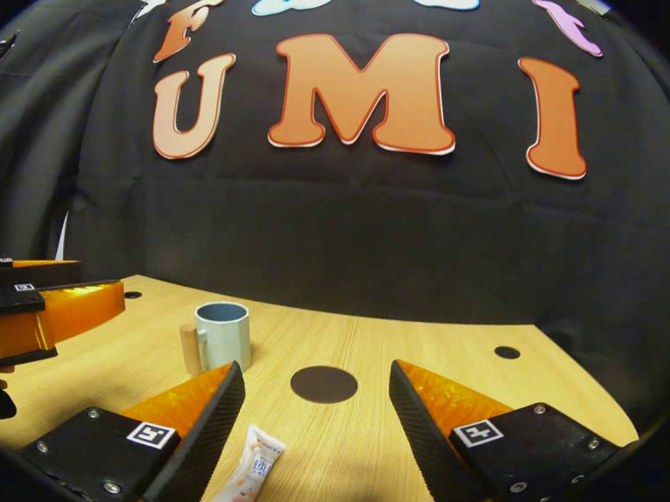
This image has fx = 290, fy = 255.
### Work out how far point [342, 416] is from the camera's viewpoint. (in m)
0.27 meters

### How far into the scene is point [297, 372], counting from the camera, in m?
0.35 meters

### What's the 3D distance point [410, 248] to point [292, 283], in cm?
25 centimeters

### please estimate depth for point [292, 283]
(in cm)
58 centimeters

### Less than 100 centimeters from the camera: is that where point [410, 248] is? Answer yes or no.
yes

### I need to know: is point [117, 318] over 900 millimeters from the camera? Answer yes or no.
no

